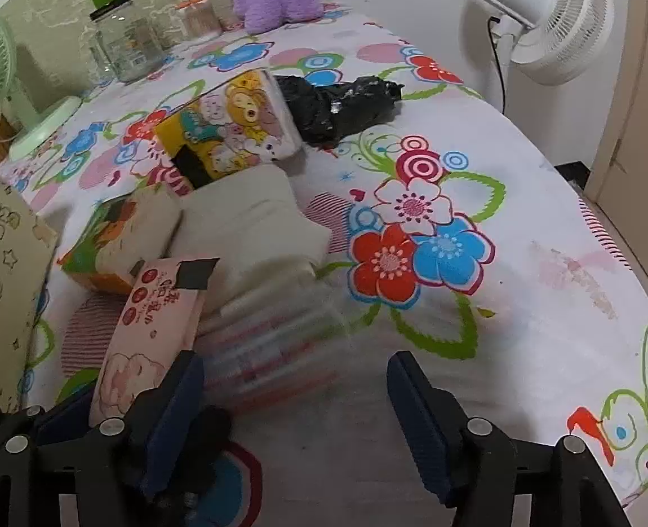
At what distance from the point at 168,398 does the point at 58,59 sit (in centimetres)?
72.8

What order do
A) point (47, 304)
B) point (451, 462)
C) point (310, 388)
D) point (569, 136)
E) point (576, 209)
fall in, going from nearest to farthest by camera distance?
point (451, 462)
point (310, 388)
point (576, 209)
point (47, 304)
point (569, 136)

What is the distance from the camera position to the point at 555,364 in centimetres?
11.0

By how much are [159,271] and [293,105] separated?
0.123m

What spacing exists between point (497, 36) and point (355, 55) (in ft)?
1.285

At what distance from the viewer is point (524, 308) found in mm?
127

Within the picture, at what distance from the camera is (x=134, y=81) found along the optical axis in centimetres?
42.1

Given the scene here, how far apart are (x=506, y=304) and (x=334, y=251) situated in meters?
0.081

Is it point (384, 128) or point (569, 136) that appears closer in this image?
point (384, 128)

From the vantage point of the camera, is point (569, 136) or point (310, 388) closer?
point (310, 388)

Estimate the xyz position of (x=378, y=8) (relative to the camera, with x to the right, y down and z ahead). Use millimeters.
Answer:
(119, -496, 541)

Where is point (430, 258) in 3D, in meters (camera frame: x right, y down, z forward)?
(0.047, -0.002, 0.149)

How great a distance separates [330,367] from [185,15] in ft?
1.821

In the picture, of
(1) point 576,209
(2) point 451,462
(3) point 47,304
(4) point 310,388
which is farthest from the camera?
(3) point 47,304

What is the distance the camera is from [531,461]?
65 mm

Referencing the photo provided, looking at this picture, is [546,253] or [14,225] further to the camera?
[14,225]

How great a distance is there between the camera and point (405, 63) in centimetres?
27.2

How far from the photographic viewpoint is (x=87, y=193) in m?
0.249

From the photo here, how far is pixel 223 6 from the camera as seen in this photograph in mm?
478

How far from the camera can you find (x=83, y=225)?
0.220m

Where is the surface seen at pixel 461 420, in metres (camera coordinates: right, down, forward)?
(0.036, 0.040, 0.078)

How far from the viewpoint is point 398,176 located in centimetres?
18.4

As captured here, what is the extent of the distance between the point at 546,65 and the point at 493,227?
52.0 centimetres
